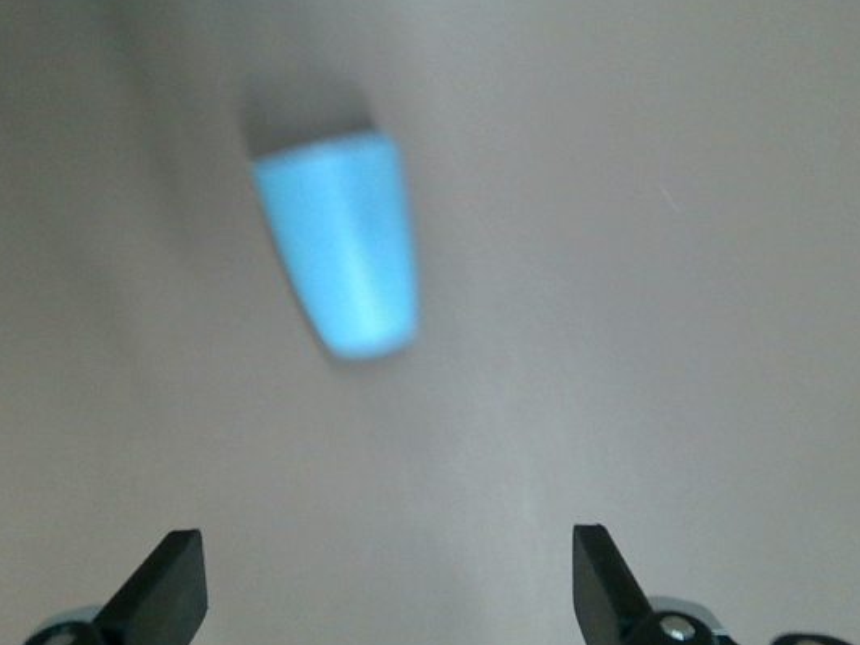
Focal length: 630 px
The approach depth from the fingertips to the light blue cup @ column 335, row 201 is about 14.8cm.
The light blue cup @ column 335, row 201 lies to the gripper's left.
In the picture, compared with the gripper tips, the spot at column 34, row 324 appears higher.
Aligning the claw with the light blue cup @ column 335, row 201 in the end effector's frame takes 3.3cm left and 9.4cm up.
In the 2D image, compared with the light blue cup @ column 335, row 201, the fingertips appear lower.
